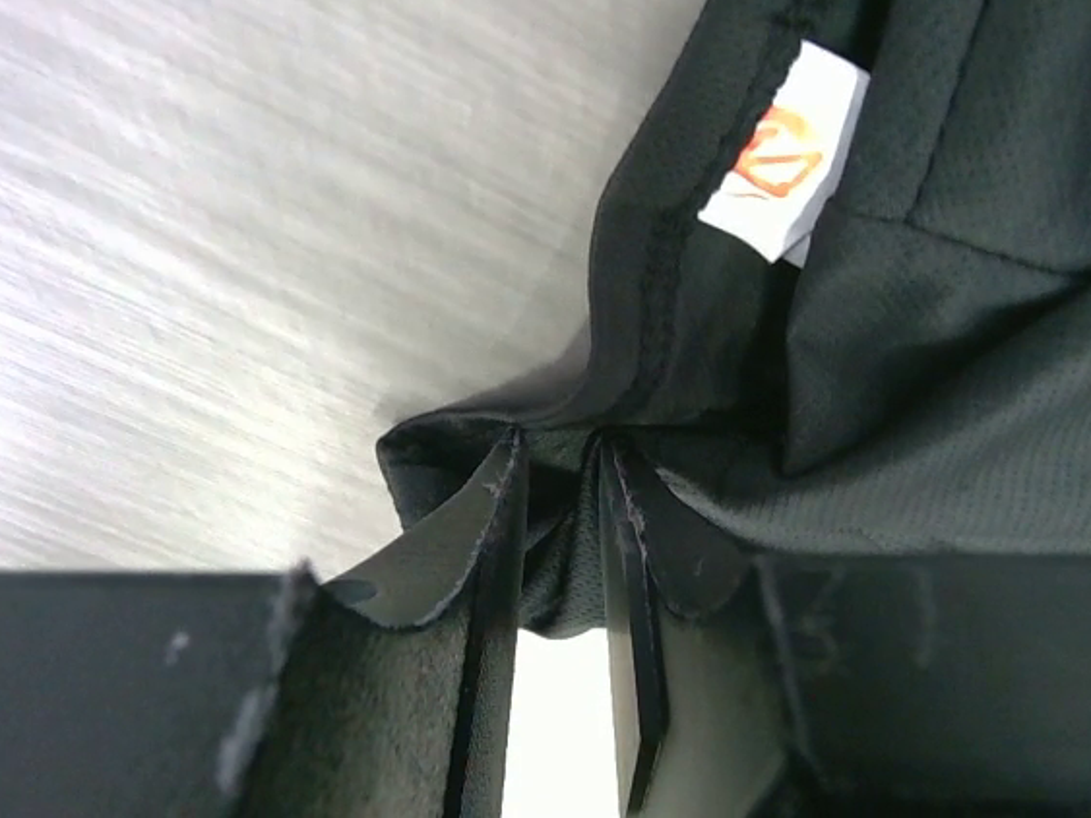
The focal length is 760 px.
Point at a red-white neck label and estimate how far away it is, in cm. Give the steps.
Location: (791, 154)
Edge pixels: (748, 242), (854, 67)
Apparent size = √((854 − 748)² + (242 − 67)²) = 205 px
Actual size ≈ 3.0 cm
Distance = focal length × actual size / apparent size = 760 × 3.0 / 205 = 11.1 cm
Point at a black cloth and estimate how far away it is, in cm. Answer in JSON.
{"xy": [971, 276], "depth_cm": 11.5}
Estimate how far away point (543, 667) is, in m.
0.225
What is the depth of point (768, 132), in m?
0.108
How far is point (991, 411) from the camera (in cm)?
12.4
